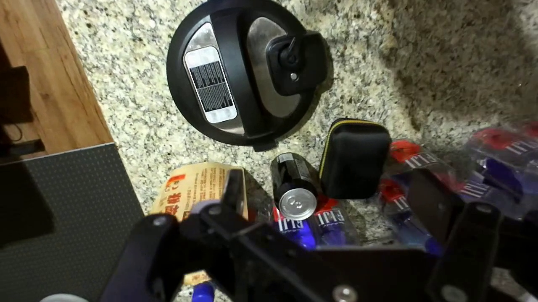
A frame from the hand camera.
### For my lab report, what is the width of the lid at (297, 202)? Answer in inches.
Probably around 2.2 inches.

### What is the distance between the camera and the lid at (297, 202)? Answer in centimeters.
The depth is 44.3 centimeters.

